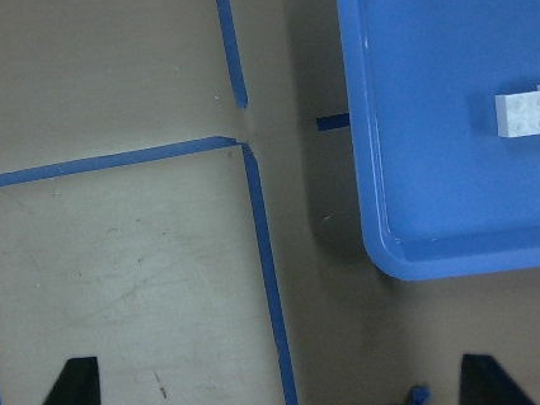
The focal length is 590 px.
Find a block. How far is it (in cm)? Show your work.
Pixel: (522, 113)
Edges: (521, 93), (525, 135)
Apparent size = sqrt((525 - 521)^2 + (135 - 93)^2) = 42 px
Actual size ≈ 3.2 cm
Depth = focal length * actual size / apparent size = 590 * 3.2 / 42 = 45.0 cm
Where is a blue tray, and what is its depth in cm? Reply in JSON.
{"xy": [469, 5], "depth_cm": 45.5}
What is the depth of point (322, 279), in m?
0.48
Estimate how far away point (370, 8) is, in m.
0.46
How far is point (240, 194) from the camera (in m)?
0.47
